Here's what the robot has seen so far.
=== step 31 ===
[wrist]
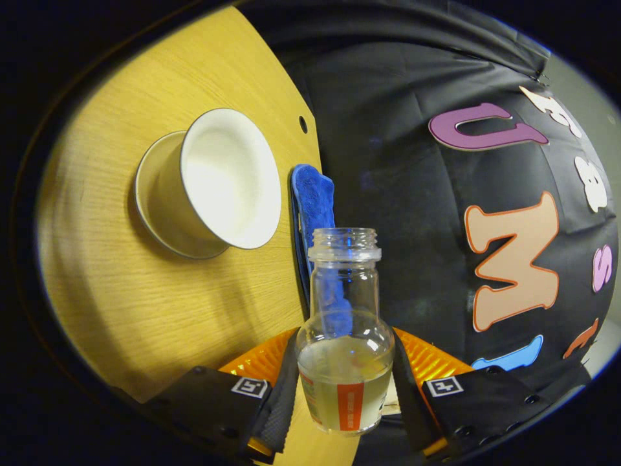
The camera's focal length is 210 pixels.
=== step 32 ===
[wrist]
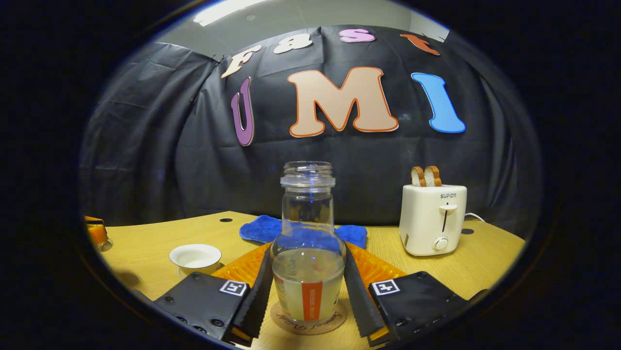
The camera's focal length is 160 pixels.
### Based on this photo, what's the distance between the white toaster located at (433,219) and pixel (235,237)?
54.3 cm

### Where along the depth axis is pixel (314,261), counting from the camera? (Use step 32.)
10.2 cm

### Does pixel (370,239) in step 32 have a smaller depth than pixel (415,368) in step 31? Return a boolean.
False

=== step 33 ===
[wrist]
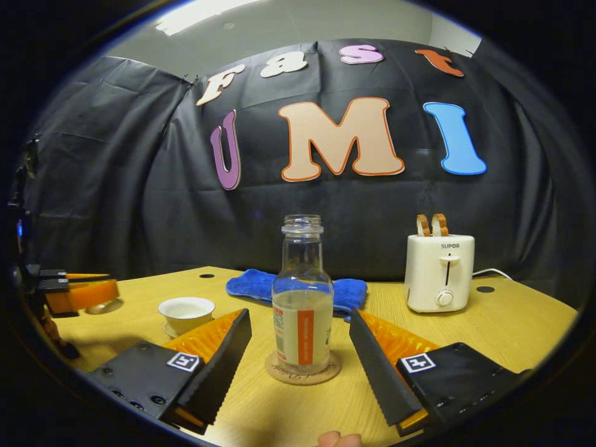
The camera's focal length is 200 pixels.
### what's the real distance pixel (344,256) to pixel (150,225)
101.7 cm

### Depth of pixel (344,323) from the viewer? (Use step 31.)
10.5 cm

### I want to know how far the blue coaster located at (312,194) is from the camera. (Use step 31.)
39.9 cm

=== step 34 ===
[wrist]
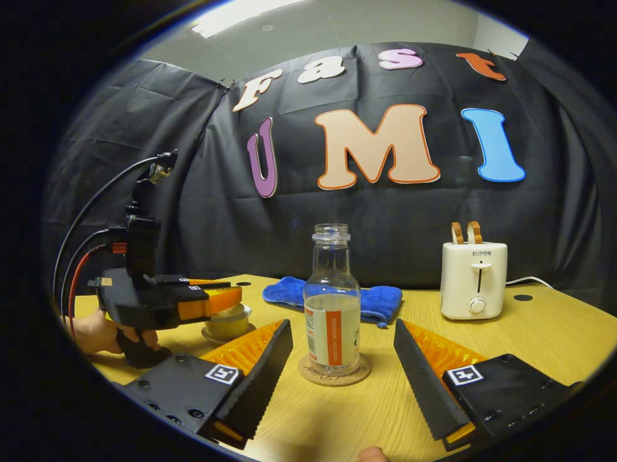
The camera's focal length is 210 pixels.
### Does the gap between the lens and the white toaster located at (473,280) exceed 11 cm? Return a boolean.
True

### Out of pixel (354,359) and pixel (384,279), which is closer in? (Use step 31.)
Pixel (354,359)

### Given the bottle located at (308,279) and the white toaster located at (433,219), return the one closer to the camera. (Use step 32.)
The bottle

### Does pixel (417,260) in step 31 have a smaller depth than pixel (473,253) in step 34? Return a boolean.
False

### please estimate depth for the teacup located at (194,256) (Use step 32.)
19.1 cm

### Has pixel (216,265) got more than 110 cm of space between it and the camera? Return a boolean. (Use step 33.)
False

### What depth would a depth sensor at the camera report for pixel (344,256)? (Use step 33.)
62.1 cm

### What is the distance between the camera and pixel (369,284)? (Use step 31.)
10.8 cm

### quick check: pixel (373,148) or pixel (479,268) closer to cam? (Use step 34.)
Pixel (479,268)

